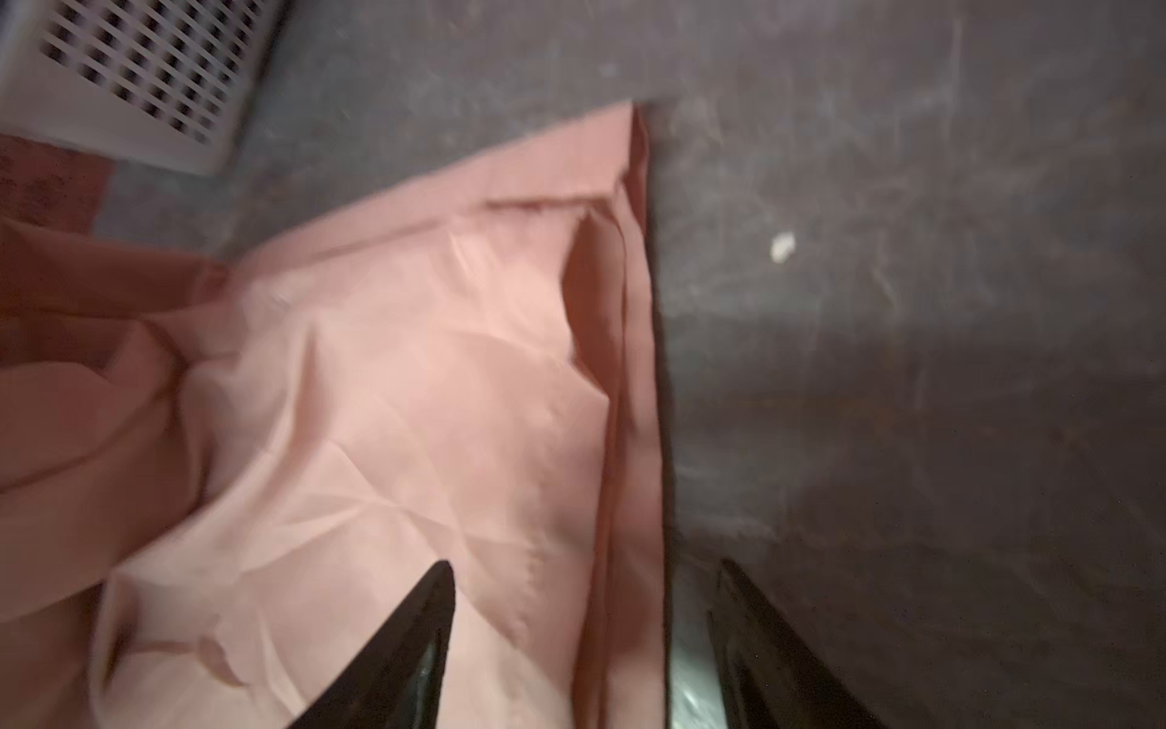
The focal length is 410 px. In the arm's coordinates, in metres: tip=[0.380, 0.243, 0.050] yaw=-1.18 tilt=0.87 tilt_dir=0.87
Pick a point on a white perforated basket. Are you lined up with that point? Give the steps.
White perforated basket: at (127, 79)
Where the gripper would land if lowered straight down: (617, 565)
Error right in the picture ≈ -0.267 m
Error up in the picture ≈ 0.233 m
Picture right, in the arm's axes = (cos(yaw), sin(yaw)) = (cos(-1.18), sin(-1.18)) = (0.381, -0.925)
Picture up, in the arm's axes = (-sin(yaw), cos(yaw)) = (0.925, 0.381)
Move = error right * picture right + error up * picture up = -0.267 * (0.381, -0.925) + 0.233 * (0.925, 0.381) = (0.114, 0.336) m
Target = tip + move = (0.380, 0.243) + (0.114, 0.336) = (0.494, 0.579) m
Distance to move = sqrt(0.114^2 + 0.336^2) = 0.355 m
Lined up (within 0.02 m)? 0.355 >= 0.02, so no
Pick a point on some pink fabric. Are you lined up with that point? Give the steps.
Pink fabric: at (386, 398)
Where the gripper would land if lowered straight down: (617, 565)
Error right in the picture ≈ -0.083 m
Error up in the picture ≈ 0.050 m
Picture right, in the arm's axes = (cos(yaw), sin(yaw)) = (cos(-1.18), sin(-1.18)) = (0.381, -0.925)
Picture up, in the arm's axes = (-sin(yaw), cos(yaw)) = (0.925, 0.381)
Move = error right * picture right + error up * picture up = -0.083 * (0.381, -0.925) + 0.050 * (0.925, 0.381) = (0.015, 0.096) m
Target = tip + move = (0.380, 0.243) + (0.015, 0.096) = (0.395, 0.339) m
Distance to move = sqrt(0.015^2 + 0.096^2) = 0.097 m
Lined up (within 0.02 m)? 0.097 >= 0.02, so no
